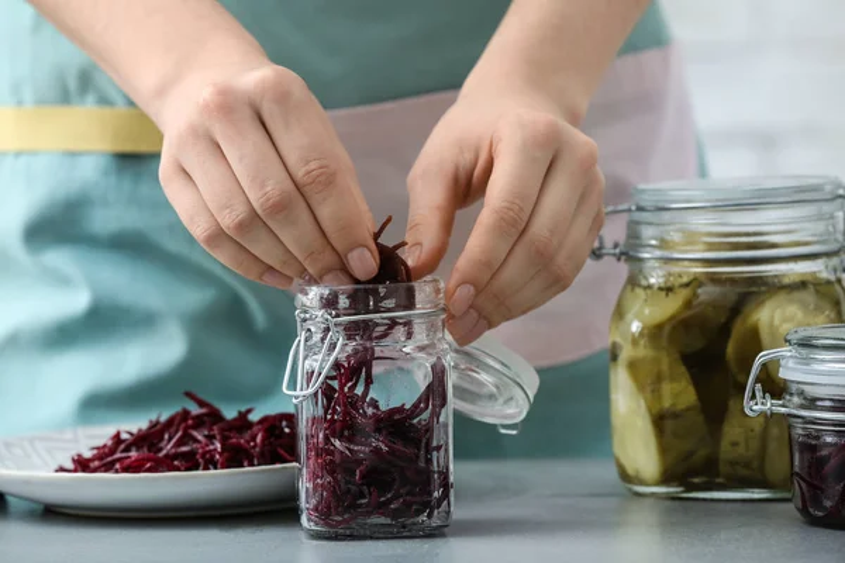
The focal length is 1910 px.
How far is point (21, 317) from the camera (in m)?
1.21
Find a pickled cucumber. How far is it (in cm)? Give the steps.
Location: (656, 418)
Edges: (641, 352), (671, 480)
Size in the image = √((671 - 641)² + (480 - 352)²) = 131 px
Physical size ≈ 6.8 cm
Distance from the camera = focal length · physical size / size in the image = 1910 · 6.8 / 131 = 99.1 cm
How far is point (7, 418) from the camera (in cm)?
121.6
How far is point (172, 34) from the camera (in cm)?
98.2
